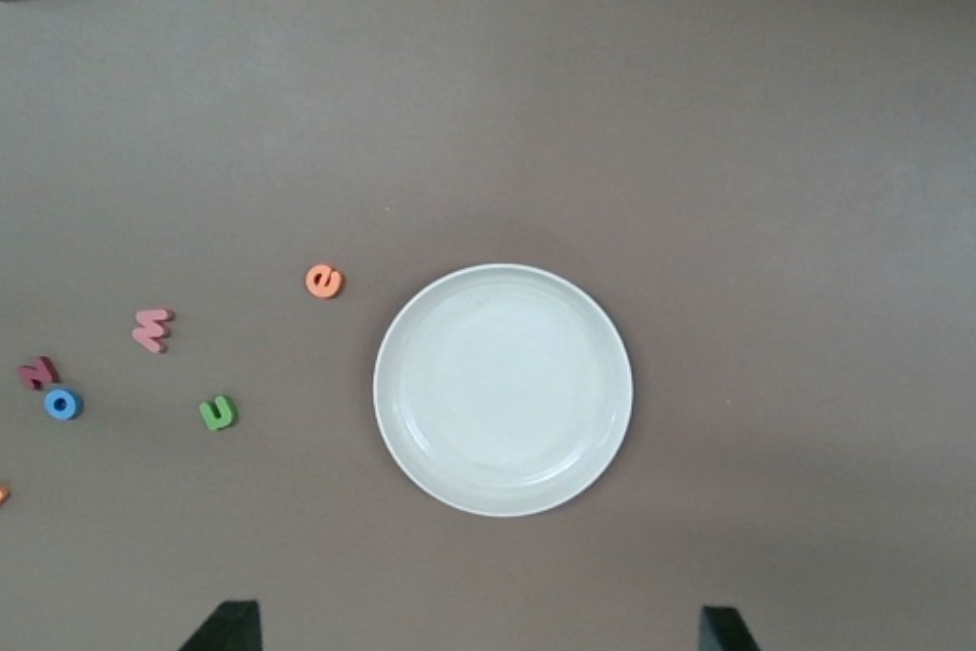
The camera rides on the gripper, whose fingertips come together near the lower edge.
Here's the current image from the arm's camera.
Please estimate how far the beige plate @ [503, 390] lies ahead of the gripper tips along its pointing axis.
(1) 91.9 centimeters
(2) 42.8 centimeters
(2) 42.8 centimeters

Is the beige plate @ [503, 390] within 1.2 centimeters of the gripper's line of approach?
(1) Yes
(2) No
(2) No

